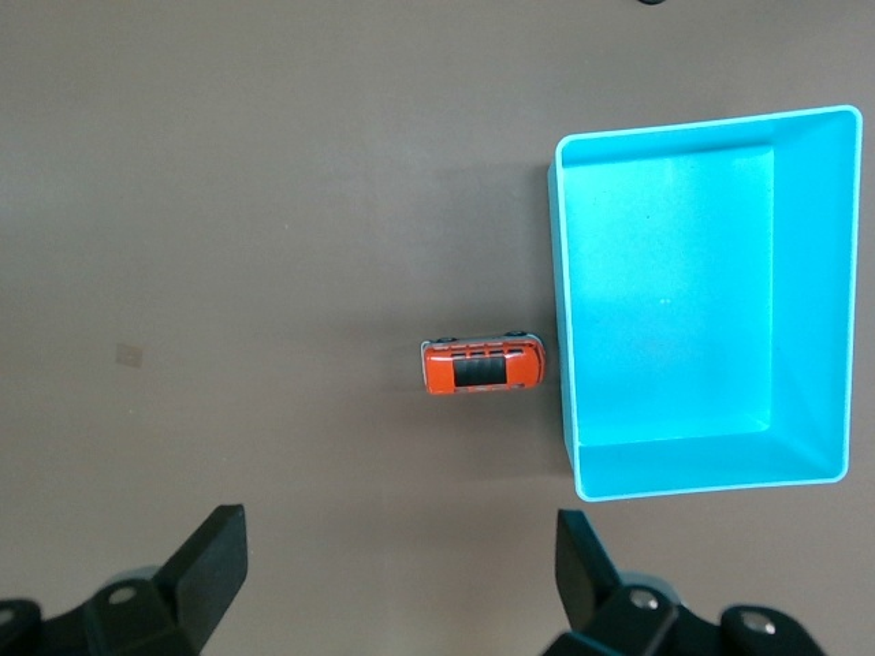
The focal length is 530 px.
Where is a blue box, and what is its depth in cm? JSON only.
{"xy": [706, 235], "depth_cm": 52.9}
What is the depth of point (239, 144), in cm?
52.9
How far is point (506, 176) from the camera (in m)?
0.527
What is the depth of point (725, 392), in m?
0.552
